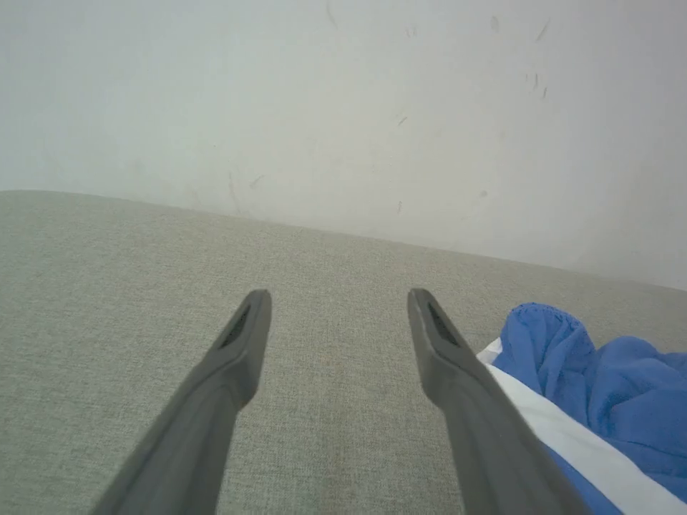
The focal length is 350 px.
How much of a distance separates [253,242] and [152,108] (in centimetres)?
29.4

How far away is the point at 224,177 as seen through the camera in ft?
1.816

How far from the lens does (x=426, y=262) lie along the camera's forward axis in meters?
0.393

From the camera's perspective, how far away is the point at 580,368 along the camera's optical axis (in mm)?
221

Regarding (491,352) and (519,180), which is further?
(519,180)

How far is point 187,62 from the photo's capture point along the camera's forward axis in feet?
1.544

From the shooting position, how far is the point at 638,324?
1.142 ft

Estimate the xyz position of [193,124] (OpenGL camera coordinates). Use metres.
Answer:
(-0.216, 0.192, -0.513)

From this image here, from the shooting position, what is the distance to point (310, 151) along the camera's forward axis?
52.8 cm

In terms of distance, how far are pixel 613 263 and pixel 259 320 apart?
2.366ft

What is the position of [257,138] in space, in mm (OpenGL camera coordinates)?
(-126, 174, -520)

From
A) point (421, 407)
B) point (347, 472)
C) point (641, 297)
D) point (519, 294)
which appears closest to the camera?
point (347, 472)

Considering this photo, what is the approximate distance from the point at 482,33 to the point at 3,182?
762 millimetres

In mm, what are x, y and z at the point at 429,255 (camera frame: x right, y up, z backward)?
(102, 2, -414)

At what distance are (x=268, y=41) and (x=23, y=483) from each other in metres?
0.490

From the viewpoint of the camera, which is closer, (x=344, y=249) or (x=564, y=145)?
(x=344, y=249)

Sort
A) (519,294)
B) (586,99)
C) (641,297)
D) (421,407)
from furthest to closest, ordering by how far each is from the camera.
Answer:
(586,99), (641,297), (519,294), (421,407)

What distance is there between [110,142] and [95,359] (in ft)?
1.443

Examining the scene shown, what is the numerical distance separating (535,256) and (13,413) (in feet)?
2.202

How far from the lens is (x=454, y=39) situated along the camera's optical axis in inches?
17.47

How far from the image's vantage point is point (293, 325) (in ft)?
0.869

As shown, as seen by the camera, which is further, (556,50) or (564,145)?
(564,145)

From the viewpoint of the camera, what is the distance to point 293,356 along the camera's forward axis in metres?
0.239
